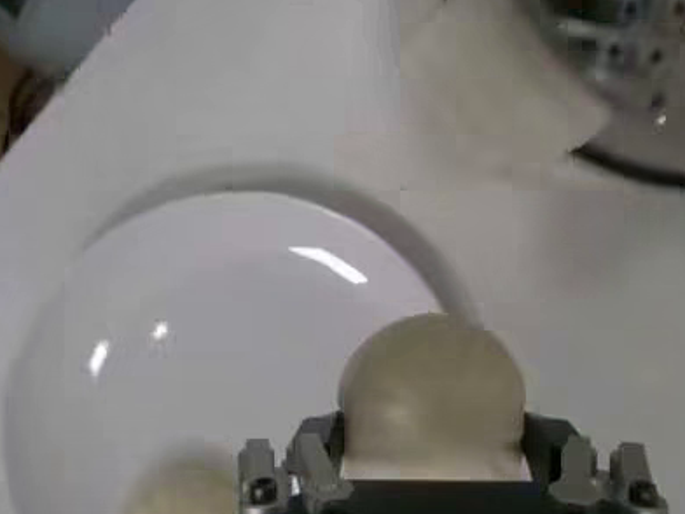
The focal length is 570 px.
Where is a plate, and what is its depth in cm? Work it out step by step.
Pixel: (208, 319)
Edges: (18, 510), (334, 213)
Span in the image = √((334 - 18)² + (510 - 213)²) = 434 px
Physical span ≈ 29.5 cm
Depth = focal length × physical span / span in the image = 570 × 29.5 / 434 = 38.7 cm
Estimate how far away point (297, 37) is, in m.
0.415
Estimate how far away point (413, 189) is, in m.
0.436
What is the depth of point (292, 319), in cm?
42.1
